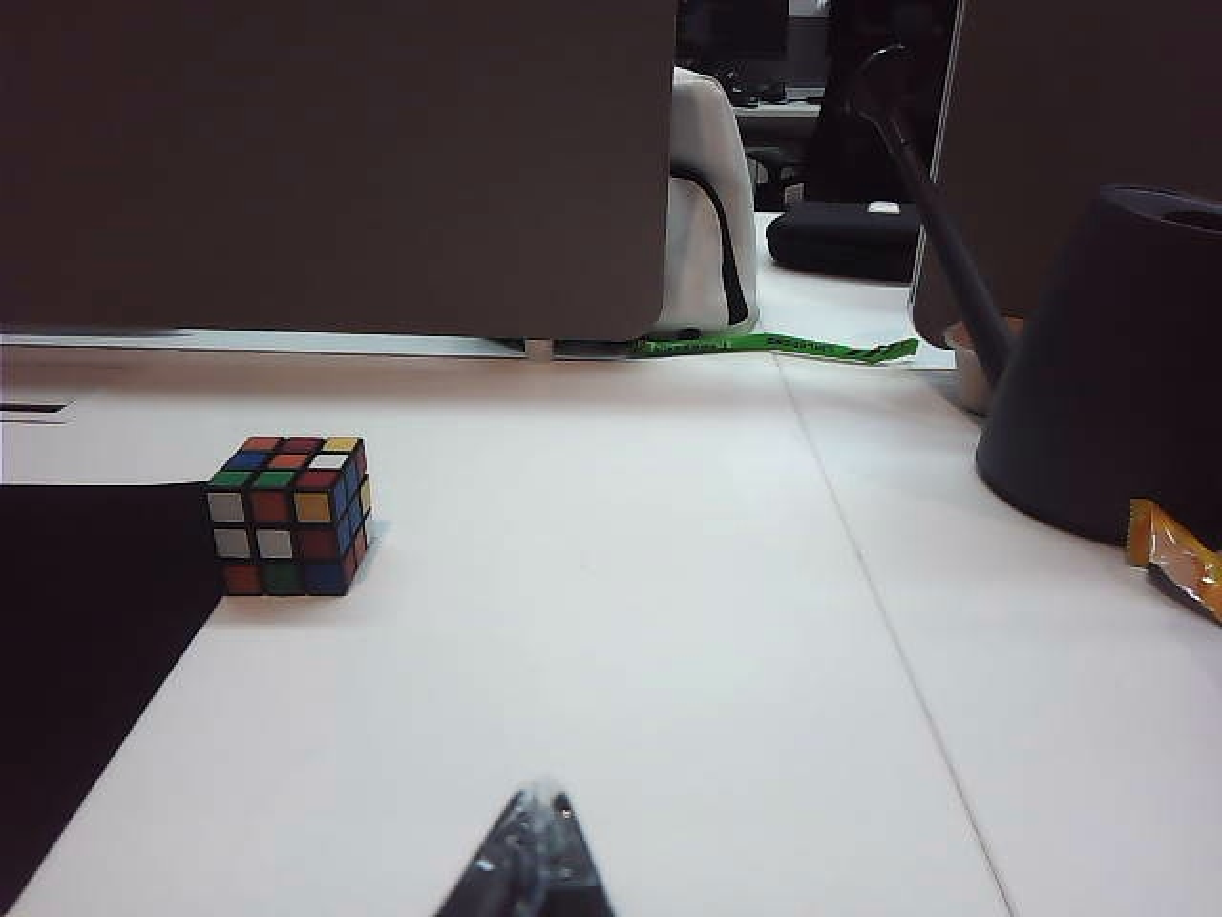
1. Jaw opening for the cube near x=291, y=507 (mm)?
73 millimetres.
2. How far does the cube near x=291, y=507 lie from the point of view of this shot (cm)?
39.3 centimetres.
